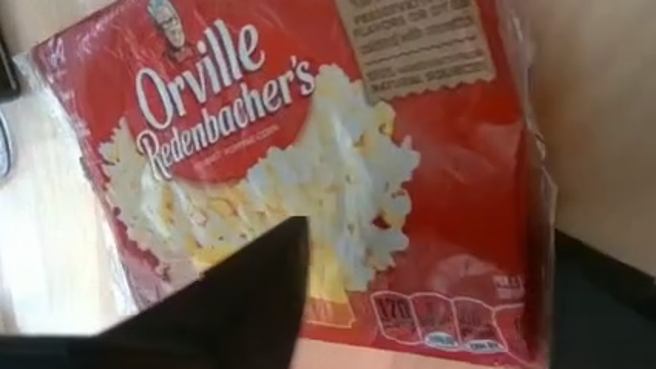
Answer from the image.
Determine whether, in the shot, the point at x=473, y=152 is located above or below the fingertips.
above

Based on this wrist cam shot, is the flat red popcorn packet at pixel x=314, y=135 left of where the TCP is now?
yes

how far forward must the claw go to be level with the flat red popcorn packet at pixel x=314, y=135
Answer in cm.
1.2 centimetres

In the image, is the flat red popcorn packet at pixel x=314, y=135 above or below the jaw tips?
above

